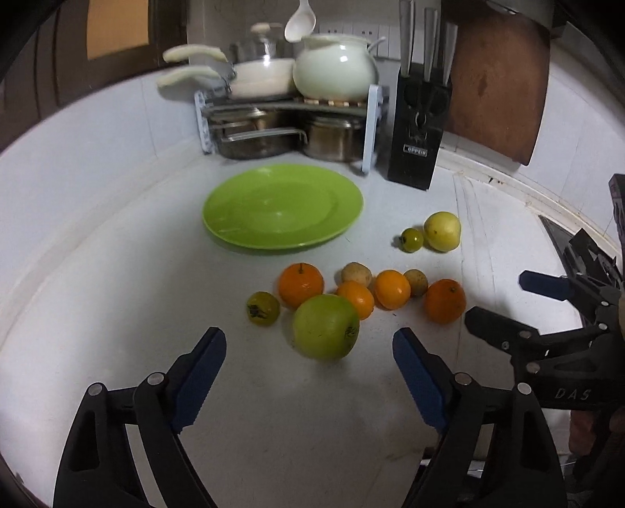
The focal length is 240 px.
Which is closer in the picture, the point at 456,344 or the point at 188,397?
the point at 188,397

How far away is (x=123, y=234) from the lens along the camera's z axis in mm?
304

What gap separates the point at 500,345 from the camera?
0.096 m

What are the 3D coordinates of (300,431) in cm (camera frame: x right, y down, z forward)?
(-0.7, 11.8, 14.1)

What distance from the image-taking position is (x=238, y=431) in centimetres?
13.9

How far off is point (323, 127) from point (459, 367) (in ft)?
1.452

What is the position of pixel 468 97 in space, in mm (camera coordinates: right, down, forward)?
(341, -360, 334)

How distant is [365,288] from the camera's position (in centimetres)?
20.4

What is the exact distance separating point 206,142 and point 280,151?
19.6cm

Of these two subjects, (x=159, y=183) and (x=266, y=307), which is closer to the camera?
(x=266, y=307)

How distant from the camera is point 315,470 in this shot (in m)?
0.120

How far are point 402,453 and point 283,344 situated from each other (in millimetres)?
132

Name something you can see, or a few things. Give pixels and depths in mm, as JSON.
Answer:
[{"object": "green apple", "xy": [326, 326], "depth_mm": 157}, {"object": "white counter", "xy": [117, 274], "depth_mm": 244}, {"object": "green plate", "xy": [283, 211], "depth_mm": 320}, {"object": "pot rack", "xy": [289, 129], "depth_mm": 434}]

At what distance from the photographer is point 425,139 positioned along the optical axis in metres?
0.333

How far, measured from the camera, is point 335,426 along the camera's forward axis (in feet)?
0.473

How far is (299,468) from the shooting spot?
4.78 inches

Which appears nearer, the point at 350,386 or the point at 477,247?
the point at 350,386

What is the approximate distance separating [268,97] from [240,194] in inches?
9.01
